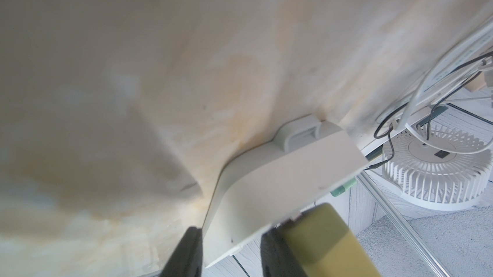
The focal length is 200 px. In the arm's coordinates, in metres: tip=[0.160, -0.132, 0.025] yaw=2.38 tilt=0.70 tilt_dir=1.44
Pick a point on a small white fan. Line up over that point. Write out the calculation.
Small white fan: pixel (441, 180)
Where the gripper would land: (222, 226)
Gap right in the image: about 0.324 m
Gap up in the image: about -0.189 m, after correcting for the viewing angle (in raw pixels, the point is above the landing spot)
Image right, in the arm's axes = (cos(yaw), sin(yaw)) = (cos(2.38), sin(2.38)) = (-0.724, 0.690)
Image up, in the arm's axes = (-sin(yaw), cos(yaw)) = (-0.690, -0.724)
Move = gap right * image right + gap up * image up = 0.324 * (-0.724, 0.690) + (-0.189) * (-0.690, -0.724) = (-0.104, 0.360) m
New position = tip + move = (0.160, -0.132) + (-0.104, 0.360) = (0.056, 0.228) m
Length of the move = sqrt((-0.104)^2 + 0.360^2) = 0.375 m
Lined up before the move (within 0.02 m)? 0.375 >= 0.02, so no
